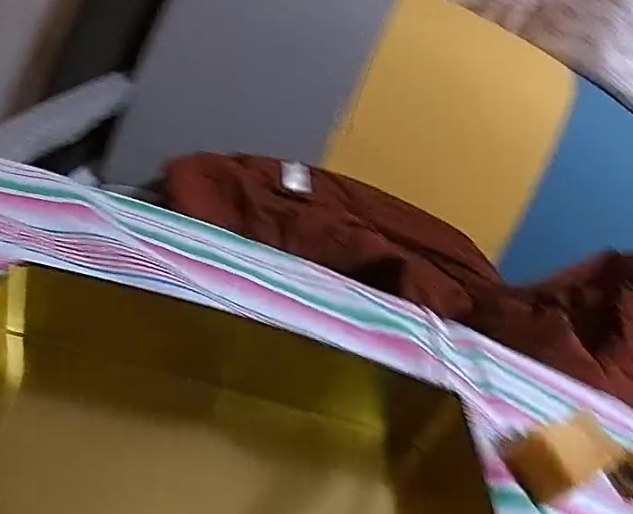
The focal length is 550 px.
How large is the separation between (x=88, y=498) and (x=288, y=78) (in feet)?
2.772

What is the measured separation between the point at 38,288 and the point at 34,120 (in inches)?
18.65

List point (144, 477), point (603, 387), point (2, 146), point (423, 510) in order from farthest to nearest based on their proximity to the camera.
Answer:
point (603, 387)
point (2, 146)
point (423, 510)
point (144, 477)

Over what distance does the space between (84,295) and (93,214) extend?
166 mm

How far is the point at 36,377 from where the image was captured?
0.885 feet

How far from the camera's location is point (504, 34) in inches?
38.71

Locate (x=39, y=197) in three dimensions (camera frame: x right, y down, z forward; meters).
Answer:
(-0.235, -0.066, 0.434)

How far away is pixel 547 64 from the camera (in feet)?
3.259

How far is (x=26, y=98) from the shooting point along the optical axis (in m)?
1.205

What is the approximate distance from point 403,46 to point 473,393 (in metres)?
0.725

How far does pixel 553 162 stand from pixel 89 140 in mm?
876

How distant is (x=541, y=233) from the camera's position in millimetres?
1028

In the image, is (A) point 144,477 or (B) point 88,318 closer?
(A) point 144,477

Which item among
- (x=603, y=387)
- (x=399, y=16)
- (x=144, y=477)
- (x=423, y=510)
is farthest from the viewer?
(x=399, y=16)

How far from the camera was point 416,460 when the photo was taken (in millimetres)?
315

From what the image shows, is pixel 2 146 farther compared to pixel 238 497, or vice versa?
pixel 2 146

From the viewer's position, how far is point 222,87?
3.097 feet

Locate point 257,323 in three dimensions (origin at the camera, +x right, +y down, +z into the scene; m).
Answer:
(-0.032, 0.036, 0.300)

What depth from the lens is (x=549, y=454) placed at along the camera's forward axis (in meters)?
0.327

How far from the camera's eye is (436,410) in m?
0.312

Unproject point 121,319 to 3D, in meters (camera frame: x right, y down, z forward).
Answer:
(-0.109, 0.031, 0.294)

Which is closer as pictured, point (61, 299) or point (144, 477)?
point (144, 477)

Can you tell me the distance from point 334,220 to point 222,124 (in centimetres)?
28.0
